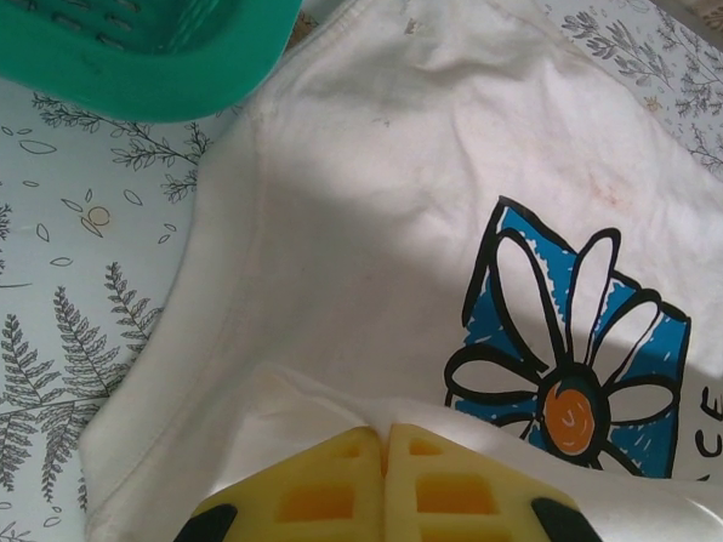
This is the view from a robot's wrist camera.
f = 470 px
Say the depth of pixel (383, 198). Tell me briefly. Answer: Maybe 236 mm.
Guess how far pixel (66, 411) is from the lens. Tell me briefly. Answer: Estimated at 177 mm.
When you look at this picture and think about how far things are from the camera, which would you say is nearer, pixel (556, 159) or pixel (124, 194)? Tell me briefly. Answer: Pixel (124, 194), by the look of it.
